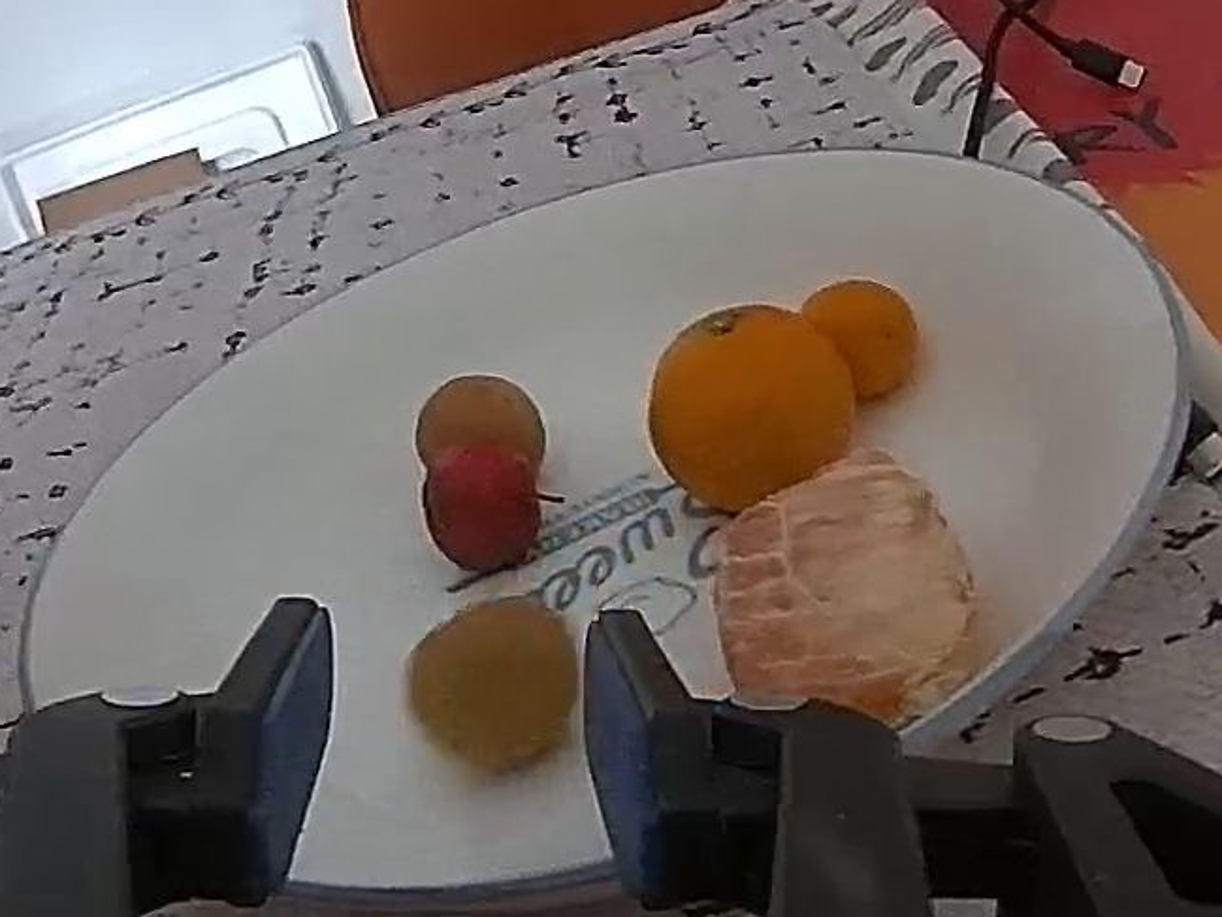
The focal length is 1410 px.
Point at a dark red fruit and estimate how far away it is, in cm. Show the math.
Location: (479, 498)
Edge pixels: (473, 446), (491, 570)
Span in pixels = √((491 − 473)² + (570 − 446)²) = 125 px
Real span ≈ 2.4 cm
Distance from the camera = focal length × real span ÷ span in pixels = 1410 × 2.4 ÷ 125 = 27.1 cm
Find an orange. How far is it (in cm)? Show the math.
Location: (750, 394)
Edge pixels: (654, 445), (844, 358)
Span in pixels = √((844 − 654)² + (445 − 358)²) = 209 px
Real span ≈ 3.7 cm
Distance from the camera = focal length × real span ÷ span in pixels = 1410 × 3.7 ÷ 209 = 25.0 cm
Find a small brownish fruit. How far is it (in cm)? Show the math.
Location: (499, 667)
Edge pixels: (492, 603), (492, 771)
Span in pixels = 771 − 603 = 168 px
Real span ≈ 2.8 cm
Distance from the camera = focal length × real span ÷ span in pixels = 1410 × 2.8 ÷ 168 = 23.5 cm
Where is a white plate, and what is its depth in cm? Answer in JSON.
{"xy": [1044, 411], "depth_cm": 21.8}
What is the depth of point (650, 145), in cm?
44.8
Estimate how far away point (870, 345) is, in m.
0.255
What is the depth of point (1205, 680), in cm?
17.9
